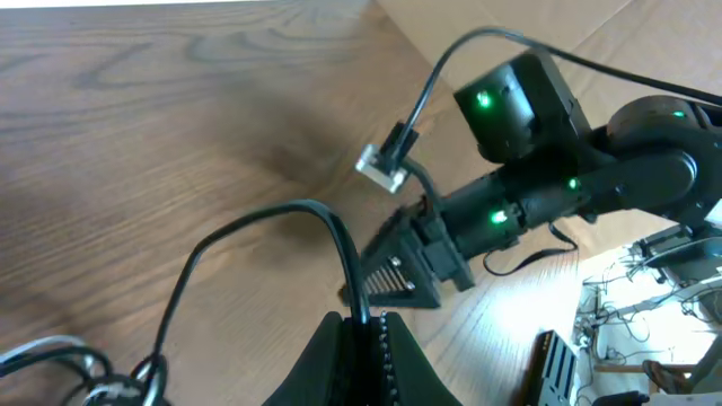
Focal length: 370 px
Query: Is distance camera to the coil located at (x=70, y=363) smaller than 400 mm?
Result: Yes
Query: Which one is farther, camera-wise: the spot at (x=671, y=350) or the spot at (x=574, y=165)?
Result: The spot at (x=671, y=350)
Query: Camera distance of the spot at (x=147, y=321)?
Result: 308 mm
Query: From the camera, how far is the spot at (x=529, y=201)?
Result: 269 mm
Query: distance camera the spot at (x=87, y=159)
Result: 344 mm
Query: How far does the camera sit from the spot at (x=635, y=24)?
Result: 638 mm
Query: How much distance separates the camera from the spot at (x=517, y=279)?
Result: 641 mm
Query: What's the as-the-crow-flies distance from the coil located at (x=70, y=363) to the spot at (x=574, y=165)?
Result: 391 mm
